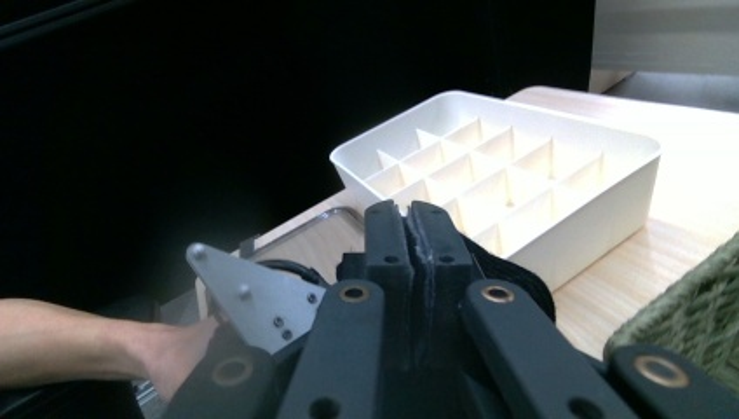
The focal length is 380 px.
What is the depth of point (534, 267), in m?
0.27
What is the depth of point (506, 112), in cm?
43.3
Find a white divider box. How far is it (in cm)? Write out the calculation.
Location: (537, 177)
Endpoints: (351, 140), (642, 225)
Size in pixels = √((642 - 351)² + (225 - 140)²) = 303 px
Physical size ≈ 31.9 cm
Distance = focal length · physical size / size in pixels = 380 · 31.9 / 303 = 40.0 cm
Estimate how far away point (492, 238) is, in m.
0.32
